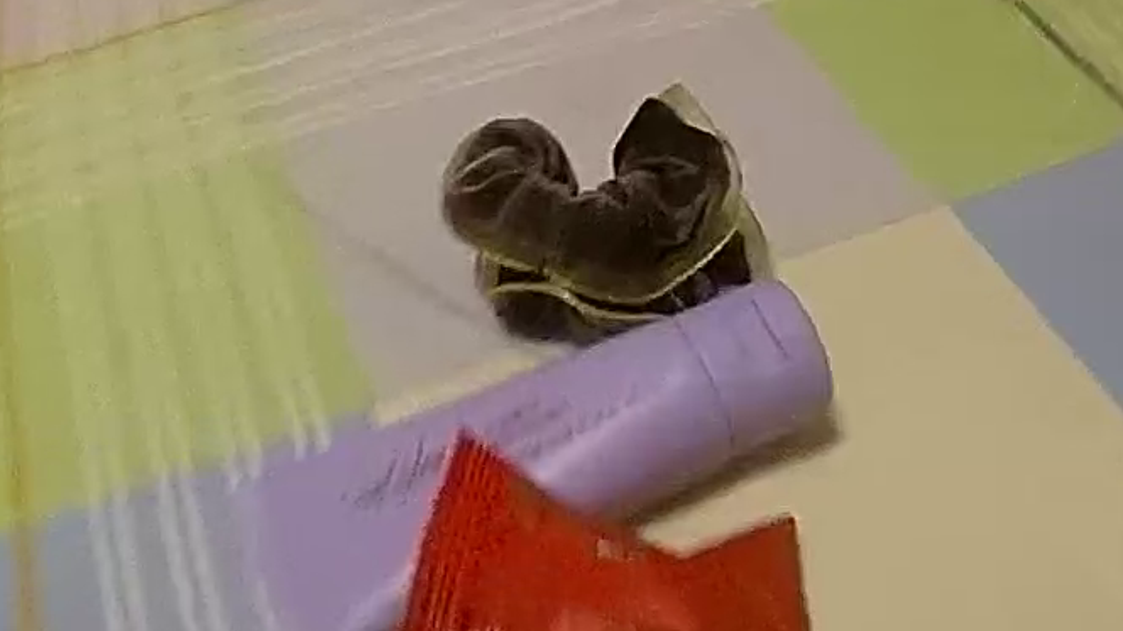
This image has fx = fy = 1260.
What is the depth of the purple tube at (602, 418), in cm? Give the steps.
True size ≈ 11.0 cm
Edge pixels: (268, 586), (807, 317)
Apparent size = sqrt((807 - 268)^2 + (586 - 317)^2) = 602 px
Distance = focal length * true size / apparent size = 1260 * 11.0 / 602 = 23.0 cm
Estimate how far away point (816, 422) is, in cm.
24.9
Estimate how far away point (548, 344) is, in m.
0.265
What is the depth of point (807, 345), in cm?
22.7
